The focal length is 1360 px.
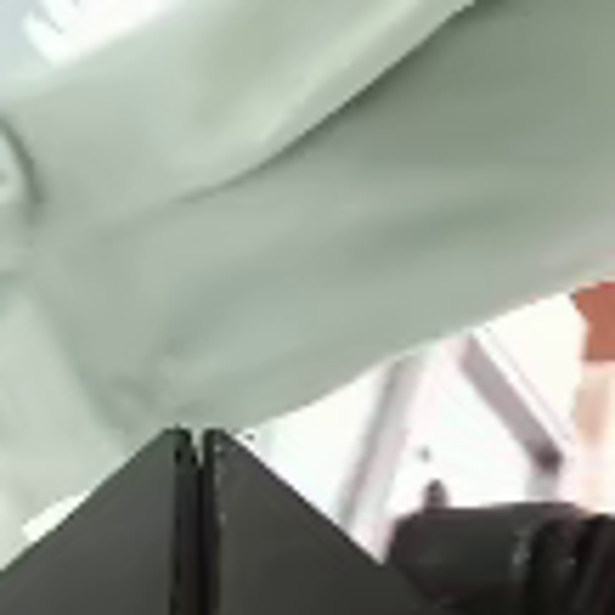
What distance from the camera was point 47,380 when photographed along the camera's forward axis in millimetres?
454

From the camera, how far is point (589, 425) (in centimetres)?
82.4

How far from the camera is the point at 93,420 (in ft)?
1.505

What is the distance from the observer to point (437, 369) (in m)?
0.675

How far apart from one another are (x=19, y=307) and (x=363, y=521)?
21.8 cm

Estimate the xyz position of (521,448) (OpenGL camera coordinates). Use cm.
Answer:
(11.7, -7.7, -75.3)

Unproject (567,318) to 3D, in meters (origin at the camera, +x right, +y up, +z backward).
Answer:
(0.153, -0.007, -0.816)

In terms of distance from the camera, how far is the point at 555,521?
0.555m

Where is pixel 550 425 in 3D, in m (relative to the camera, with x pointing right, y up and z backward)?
(0.133, -0.065, -0.757)

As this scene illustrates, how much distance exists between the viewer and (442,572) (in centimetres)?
56.8

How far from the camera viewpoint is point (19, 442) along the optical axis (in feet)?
1.493

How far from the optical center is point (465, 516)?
1.927 feet

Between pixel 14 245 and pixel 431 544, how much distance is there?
0.241 m

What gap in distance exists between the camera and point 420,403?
0.648 m
